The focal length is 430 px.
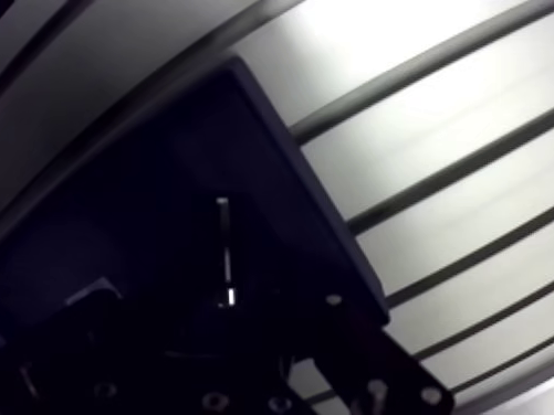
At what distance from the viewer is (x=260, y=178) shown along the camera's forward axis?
172mm

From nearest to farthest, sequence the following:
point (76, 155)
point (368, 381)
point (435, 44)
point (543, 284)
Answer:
1. point (368, 381)
2. point (435, 44)
3. point (76, 155)
4. point (543, 284)

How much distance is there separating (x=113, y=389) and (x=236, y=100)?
112 millimetres

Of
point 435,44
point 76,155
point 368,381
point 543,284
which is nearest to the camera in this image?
point 368,381

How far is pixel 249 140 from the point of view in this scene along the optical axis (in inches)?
6.50

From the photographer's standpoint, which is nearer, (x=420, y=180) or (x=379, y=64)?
(x=379, y=64)

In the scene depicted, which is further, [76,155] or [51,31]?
[76,155]

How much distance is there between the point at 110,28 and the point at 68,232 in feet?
0.320

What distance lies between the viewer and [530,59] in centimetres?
14.9

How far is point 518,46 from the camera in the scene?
0.483ft

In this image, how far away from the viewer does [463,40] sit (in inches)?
6.05

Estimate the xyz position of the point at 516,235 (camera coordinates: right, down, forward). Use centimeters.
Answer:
(12.2, 1.4, 19.2)

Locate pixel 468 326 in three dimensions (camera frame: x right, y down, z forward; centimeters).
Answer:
(10.8, 6.7, 21.6)

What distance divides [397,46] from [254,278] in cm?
11.9

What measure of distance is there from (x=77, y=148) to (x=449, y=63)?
0.547ft

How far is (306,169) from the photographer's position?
16.6 cm

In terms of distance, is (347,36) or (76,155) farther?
(76,155)

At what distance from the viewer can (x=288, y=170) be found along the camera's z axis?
17.0 centimetres

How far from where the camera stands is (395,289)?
20.5cm

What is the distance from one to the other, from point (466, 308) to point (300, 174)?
4.85 inches

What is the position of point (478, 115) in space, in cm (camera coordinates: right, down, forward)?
(8.4, -4.0, 16.2)

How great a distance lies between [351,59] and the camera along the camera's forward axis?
0.155 m

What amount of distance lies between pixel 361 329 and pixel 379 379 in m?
0.021
